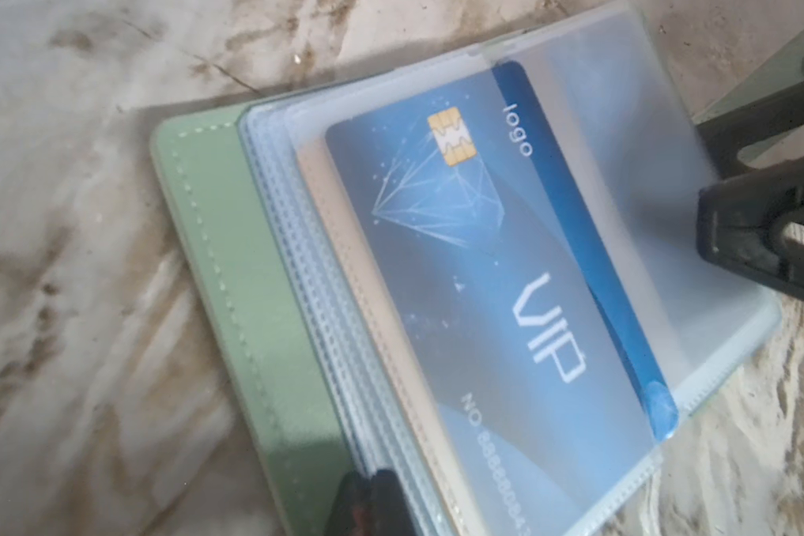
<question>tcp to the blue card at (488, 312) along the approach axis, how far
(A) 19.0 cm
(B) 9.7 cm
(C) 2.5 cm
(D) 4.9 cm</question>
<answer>C</answer>
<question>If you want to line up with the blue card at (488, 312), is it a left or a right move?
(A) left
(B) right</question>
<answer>B</answer>
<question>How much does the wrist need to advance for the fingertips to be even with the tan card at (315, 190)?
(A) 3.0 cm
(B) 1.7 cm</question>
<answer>A</answer>
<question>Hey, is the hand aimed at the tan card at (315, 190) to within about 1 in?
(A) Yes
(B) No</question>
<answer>B</answer>
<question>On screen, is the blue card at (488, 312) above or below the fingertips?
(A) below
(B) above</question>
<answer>B</answer>
